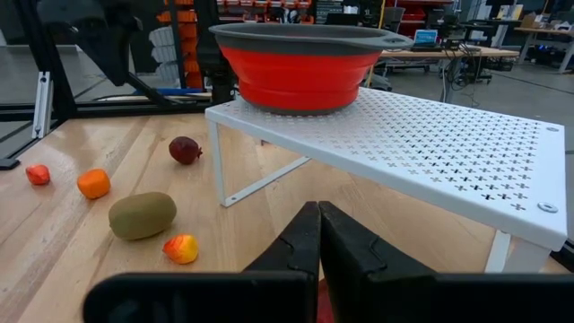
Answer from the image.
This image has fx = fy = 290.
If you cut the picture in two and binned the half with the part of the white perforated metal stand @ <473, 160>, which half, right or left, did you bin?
right

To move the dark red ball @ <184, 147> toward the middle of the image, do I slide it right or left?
right

